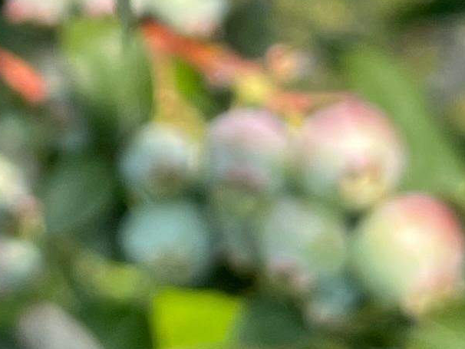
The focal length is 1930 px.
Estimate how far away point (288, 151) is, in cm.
20.5
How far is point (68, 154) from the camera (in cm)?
22.7
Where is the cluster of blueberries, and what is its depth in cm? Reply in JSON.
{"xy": [292, 210], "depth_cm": 20.1}
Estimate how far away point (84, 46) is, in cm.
21.5
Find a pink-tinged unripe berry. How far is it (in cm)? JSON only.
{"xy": [411, 253], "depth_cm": 19.5}
